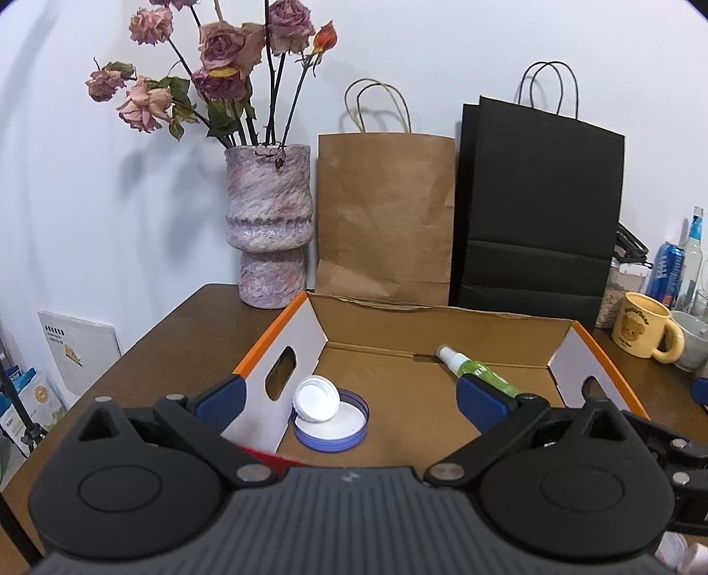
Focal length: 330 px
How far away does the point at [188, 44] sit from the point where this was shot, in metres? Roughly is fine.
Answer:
Around 0.42 m.
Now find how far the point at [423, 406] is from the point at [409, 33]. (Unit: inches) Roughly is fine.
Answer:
That's roughly 21 in.
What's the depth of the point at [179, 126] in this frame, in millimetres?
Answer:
Its depth is about 350 mm.
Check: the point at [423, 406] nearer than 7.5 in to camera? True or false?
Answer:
false
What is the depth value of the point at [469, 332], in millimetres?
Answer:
That's 360 mm.
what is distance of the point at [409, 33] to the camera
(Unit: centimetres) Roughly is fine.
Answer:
40 cm, roughly.
